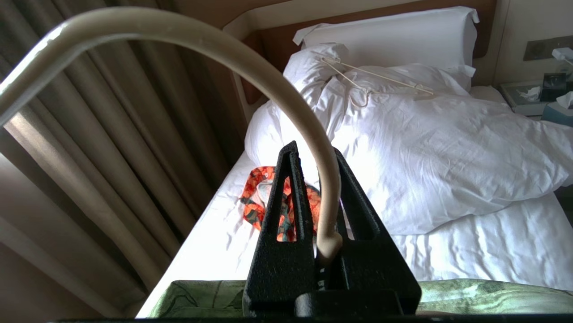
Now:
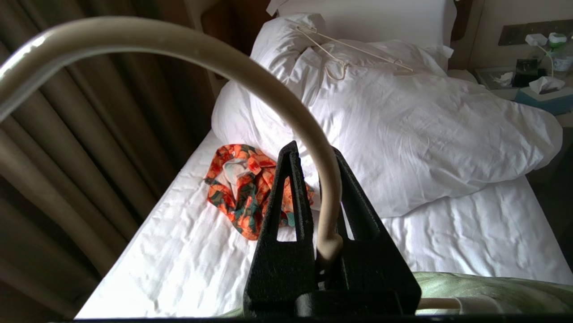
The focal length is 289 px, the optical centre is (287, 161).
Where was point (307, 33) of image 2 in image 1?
[332, 63]
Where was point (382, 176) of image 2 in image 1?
[406, 195]
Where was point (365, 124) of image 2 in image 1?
[387, 148]
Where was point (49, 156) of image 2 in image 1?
[104, 179]
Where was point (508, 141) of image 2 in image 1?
[530, 160]
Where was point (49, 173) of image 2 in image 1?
[104, 194]
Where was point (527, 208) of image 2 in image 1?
[554, 226]
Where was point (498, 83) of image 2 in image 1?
[524, 98]
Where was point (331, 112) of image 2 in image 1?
[356, 138]
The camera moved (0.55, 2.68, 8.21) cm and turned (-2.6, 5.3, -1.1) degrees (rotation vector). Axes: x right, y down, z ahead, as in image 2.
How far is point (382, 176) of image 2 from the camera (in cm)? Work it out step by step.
Same point in image 1: (406, 195)
Lens distortion: small
Without the rotation = (406, 195) rotated by (2.6, -5.3, 1.1) degrees = (375, 183)
Parallax in x = 375 - 382 = -7 px, too small to triangulate
Estimated depth ~ 76.5 cm
